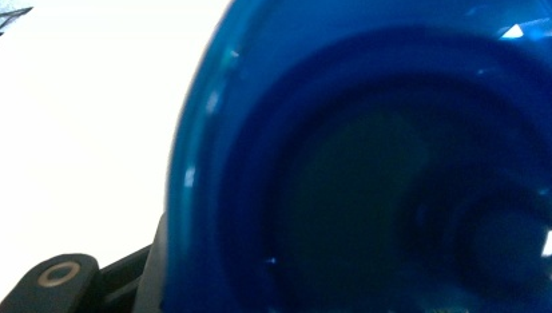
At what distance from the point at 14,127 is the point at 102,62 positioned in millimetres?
84

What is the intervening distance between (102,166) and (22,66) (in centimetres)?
10.9

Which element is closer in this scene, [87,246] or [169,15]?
[87,246]

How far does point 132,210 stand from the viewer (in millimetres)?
206

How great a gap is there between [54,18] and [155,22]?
0.086 metres

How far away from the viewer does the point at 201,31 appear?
0.223 meters

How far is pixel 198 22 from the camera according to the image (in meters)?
0.224

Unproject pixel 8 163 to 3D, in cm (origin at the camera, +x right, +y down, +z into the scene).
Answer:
(-20.2, 0.6, 21.9)

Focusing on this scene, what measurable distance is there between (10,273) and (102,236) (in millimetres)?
72

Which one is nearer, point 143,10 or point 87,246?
point 87,246

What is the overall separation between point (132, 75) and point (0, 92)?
0.353 ft

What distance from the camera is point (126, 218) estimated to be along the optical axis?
0.675 ft

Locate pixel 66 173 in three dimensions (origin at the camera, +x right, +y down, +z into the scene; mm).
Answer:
(-156, 12, 214)

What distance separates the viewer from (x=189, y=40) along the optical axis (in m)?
0.222

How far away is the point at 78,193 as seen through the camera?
0.211 meters

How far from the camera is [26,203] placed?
213mm

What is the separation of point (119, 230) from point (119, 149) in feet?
0.193

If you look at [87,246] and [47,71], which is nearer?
[87,246]

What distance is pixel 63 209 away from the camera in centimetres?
21.0

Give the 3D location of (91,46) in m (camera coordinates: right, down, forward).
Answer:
(-0.145, -0.087, 0.228)

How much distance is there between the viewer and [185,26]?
224 mm
